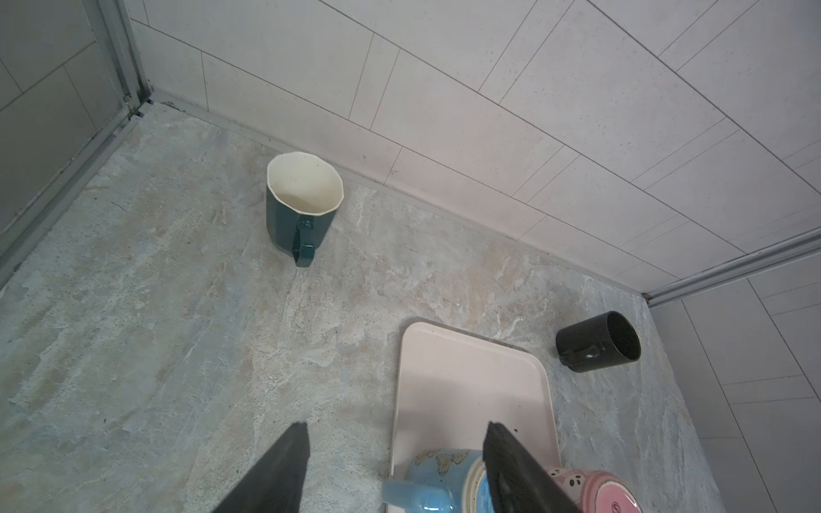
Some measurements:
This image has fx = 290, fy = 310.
If a robot mixed up left and right and fetched what it thought was the right one of the pink mug located at (594, 488) and the handle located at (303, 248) in this image, which would it bring, the pink mug located at (594, 488) or the handle? Answer: The handle.
To make the dark teal mug located at (303, 195)'s bounding box enclose the pink mug located at (594, 488) as well, do you extend it on the right or left side? Answer: Right.
If this image loads line by line from the top down, which of the pink mug located at (594, 488) or the handle appears on screen first? Answer: The handle.
If the image is revealed gradually from the bottom up, which of the pink mug located at (594, 488) or the handle appears last? Answer: The handle.
